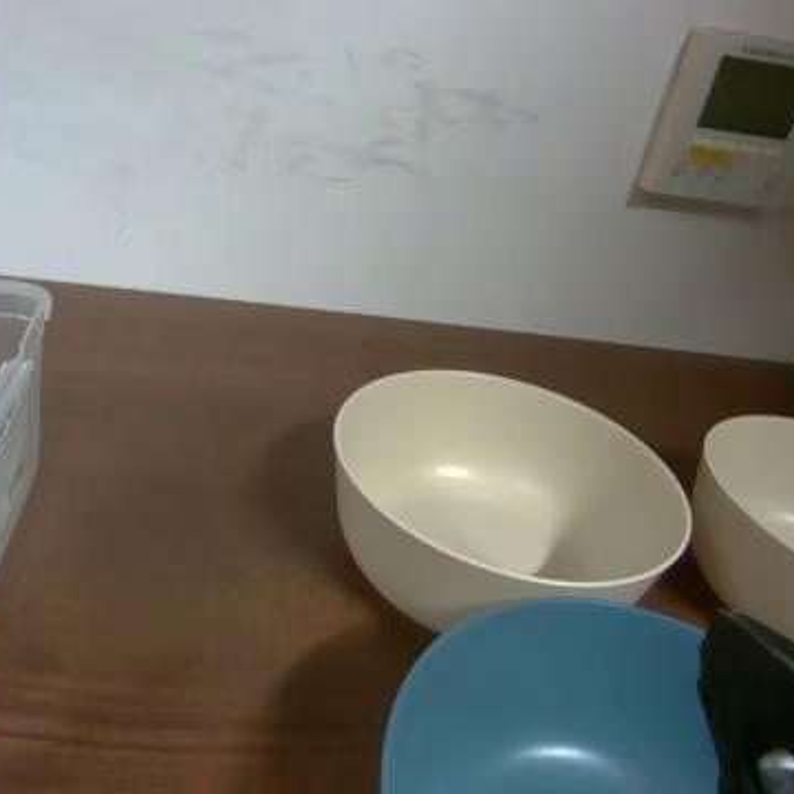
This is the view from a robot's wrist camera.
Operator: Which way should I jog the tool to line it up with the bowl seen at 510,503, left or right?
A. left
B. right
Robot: B
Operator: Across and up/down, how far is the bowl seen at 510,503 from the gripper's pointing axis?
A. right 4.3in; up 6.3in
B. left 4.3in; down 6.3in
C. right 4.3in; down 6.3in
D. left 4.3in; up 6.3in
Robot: C
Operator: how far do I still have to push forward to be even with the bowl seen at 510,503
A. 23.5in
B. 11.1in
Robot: B
